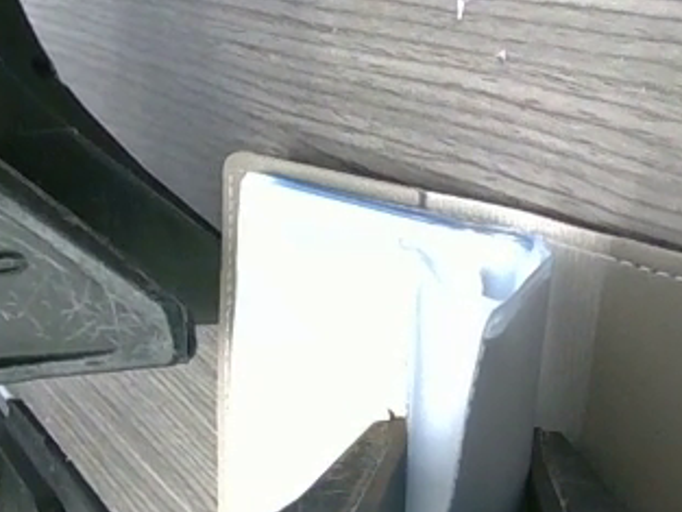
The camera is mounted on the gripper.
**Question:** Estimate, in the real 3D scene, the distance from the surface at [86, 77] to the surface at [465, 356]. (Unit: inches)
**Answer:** That's roughly 8.8 inches.

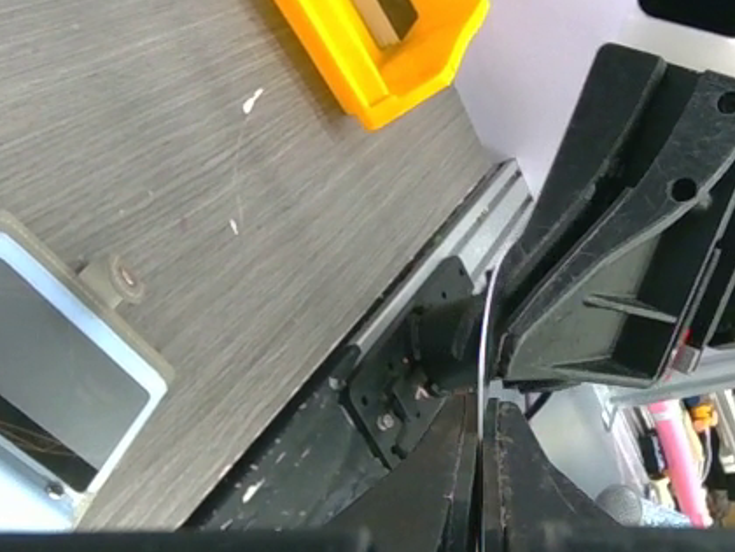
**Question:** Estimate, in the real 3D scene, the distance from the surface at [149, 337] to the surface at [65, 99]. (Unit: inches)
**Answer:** That's roughly 4.6 inches.

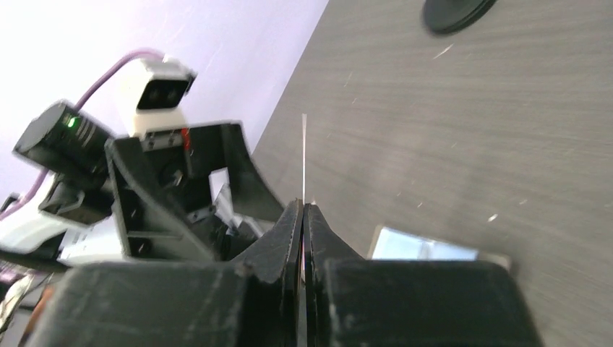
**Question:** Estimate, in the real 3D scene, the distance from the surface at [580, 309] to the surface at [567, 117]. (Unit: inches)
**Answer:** That's roughly 6.3 inches.

